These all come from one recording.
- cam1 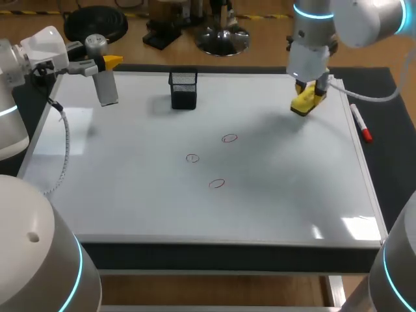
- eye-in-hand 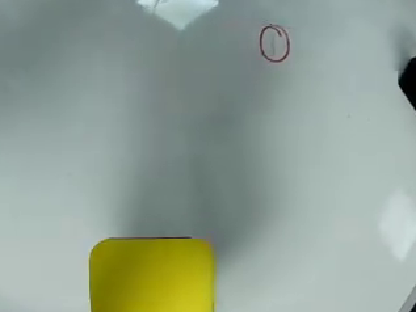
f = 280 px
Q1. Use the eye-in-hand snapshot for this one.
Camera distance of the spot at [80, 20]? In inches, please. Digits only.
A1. 8.1

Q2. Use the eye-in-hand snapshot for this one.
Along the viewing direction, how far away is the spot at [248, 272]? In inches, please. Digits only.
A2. 7.0

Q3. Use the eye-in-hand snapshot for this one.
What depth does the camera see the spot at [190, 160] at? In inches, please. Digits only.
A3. 7.5

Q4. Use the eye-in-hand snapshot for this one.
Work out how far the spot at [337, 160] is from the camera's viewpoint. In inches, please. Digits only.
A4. 8.2

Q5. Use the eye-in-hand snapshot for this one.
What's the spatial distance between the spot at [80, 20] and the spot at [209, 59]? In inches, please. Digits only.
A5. 4.6

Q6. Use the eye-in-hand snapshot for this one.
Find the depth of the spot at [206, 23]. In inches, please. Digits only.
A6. 8.7

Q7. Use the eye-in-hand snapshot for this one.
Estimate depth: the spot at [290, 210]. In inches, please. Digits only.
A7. 7.6

